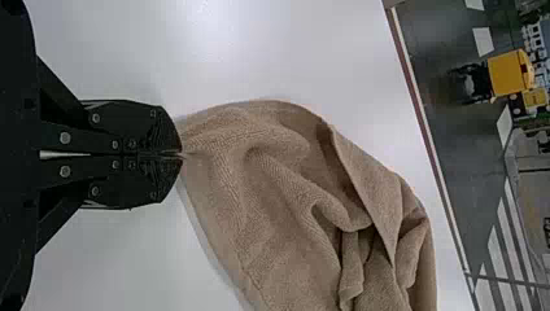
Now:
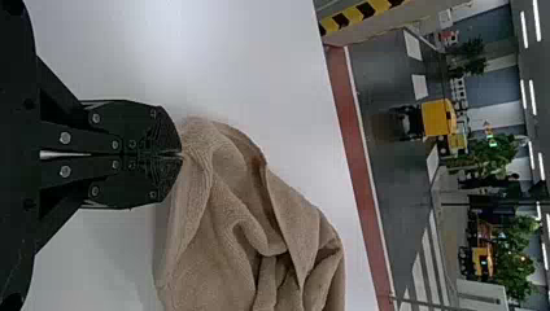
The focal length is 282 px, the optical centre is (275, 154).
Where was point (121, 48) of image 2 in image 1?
[177, 19]
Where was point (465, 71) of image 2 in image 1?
[541, 15]
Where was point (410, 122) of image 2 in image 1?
[474, 82]
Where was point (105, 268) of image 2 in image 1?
[190, 247]
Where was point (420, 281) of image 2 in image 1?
[499, 257]
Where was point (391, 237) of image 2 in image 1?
[460, 210]
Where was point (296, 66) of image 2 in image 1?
[354, 23]
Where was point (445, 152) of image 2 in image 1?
[519, 112]
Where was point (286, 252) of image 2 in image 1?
[371, 225]
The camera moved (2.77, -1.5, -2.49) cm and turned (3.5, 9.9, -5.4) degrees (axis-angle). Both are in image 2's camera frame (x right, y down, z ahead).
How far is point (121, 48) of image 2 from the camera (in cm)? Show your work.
Match in image 1: (177, 19)
Lens distortion: small
With the camera's turn undone = (177, 19) rotated by (-3.5, -9.9, 5.4) degrees = (136, 19)
Parallax in y = 19 - 48 = -29 px
Pixels from centre = 19 - 154 = -135 px
Depth = (focal length · move down - pixels from centre · move ahead) / parallax = (282 · (-1.5) - (-135) · (-2.49)) / (-29) = (-423 - 336.15) / (-29) = -759.15 / (-29) = 26.2 cm
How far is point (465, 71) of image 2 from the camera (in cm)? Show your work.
Match in image 1: (541, 15)
Lens distortion: small
With the camera's turn undone = (541, 15) rotated by (-3.5, -9.9, 5.4) degrees = (465, 72)
Parallax in y = 72 - 71 = 1 px, too small to triangulate
Depth ≈ 1181.8 cm
